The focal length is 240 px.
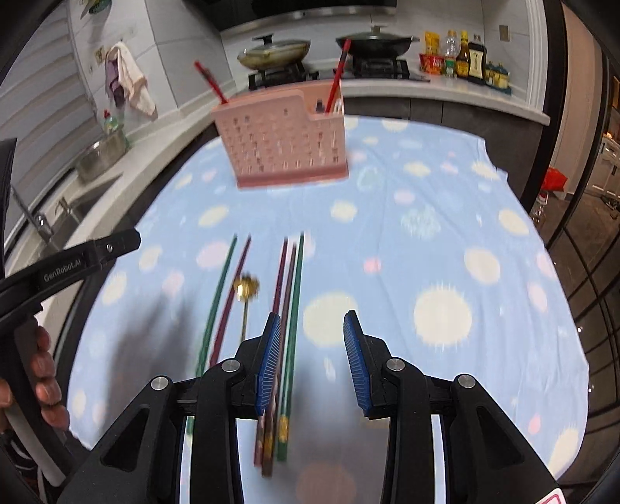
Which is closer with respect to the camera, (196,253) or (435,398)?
(435,398)

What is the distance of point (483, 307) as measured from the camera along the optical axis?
0.190m

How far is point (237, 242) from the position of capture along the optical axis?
0.983 ft

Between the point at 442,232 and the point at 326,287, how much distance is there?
0.157 meters

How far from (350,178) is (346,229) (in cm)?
11.5

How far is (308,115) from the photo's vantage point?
0.284 m

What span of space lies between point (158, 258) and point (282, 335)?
23.4 cm

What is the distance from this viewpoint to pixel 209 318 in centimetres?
23.2

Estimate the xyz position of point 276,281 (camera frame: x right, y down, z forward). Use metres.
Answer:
(-0.035, 0.031, 0.250)

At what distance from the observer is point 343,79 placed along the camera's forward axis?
2.298 feet

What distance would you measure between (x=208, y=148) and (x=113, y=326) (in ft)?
1.606

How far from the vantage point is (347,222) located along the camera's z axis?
11.50 inches

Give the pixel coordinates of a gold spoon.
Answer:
(245, 295)

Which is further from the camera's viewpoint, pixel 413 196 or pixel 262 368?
pixel 413 196

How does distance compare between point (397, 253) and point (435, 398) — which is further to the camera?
point (397, 253)

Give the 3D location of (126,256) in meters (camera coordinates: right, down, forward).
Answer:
(-0.316, 0.005, 0.329)

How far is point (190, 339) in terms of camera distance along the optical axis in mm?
217

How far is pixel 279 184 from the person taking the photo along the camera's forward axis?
370 mm
